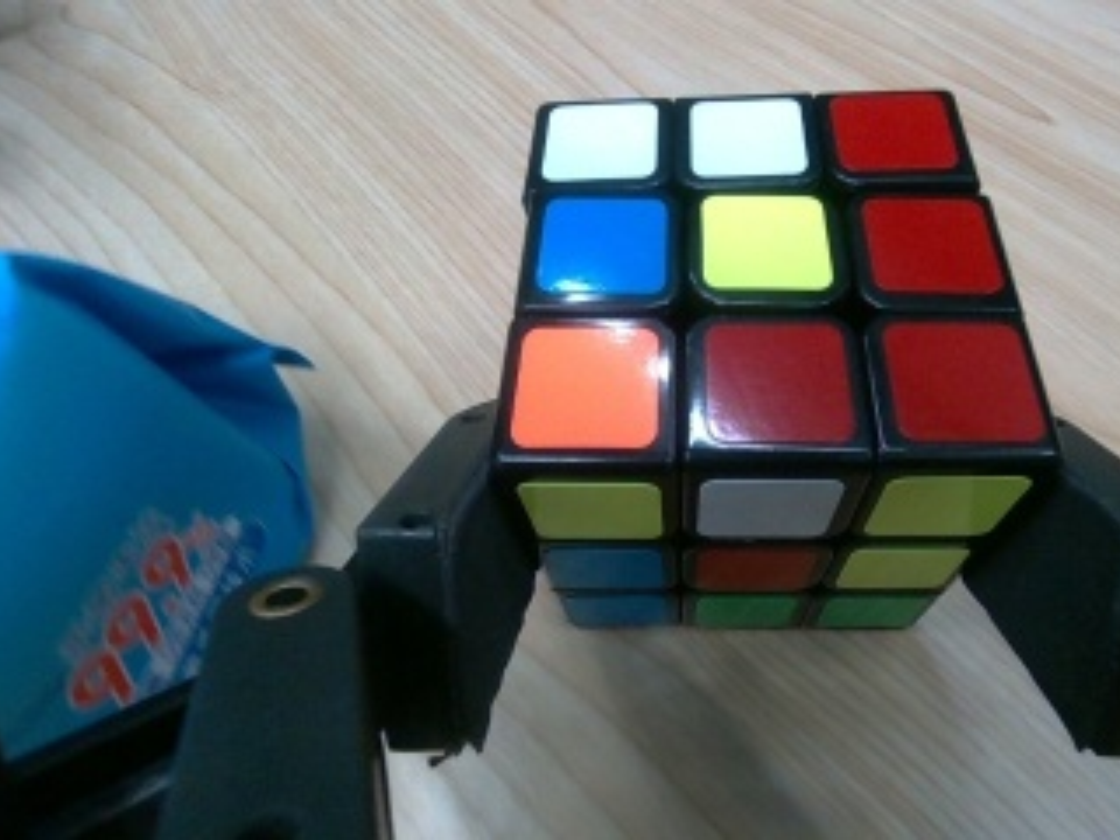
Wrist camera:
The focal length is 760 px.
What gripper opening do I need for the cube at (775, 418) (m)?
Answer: 0.017 m
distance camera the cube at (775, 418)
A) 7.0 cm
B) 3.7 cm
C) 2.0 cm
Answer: A) 7.0 cm
